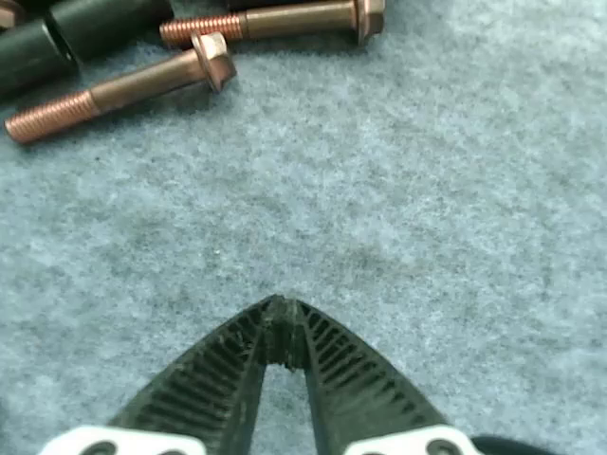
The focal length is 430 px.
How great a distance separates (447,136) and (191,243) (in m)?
0.094

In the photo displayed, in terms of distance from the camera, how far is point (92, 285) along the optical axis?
0.442 ft

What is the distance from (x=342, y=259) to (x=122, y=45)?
0.343 ft

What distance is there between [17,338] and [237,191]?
0.081 metres

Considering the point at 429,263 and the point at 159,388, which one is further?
the point at 429,263

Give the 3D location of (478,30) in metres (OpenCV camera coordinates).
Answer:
(0.059, -0.071, 0.154)

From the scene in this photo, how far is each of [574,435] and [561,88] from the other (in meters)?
0.117

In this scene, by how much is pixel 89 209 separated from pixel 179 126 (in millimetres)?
39

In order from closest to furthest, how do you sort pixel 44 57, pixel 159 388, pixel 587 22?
pixel 159 388, pixel 44 57, pixel 587 22

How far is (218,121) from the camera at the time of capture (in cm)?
14.4

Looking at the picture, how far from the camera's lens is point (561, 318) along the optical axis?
14.1 centimetres

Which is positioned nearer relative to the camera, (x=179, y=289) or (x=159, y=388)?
(x=159, y=388)

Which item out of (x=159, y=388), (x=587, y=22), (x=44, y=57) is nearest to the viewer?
(x=159, y=388)

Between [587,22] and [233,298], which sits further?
[587,22]

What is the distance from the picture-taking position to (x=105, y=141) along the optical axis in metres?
0.142

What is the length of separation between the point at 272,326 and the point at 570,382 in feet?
0.330

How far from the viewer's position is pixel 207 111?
14.5 centimetres

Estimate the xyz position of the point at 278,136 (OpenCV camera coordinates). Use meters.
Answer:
(-0.012, -0.031, 0.145)

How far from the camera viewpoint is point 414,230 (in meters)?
0.142

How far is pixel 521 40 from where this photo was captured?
0.154 meters

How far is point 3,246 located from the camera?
5.32 inches

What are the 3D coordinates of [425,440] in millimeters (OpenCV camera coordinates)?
(19, 36, 74)

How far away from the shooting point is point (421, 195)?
144mm
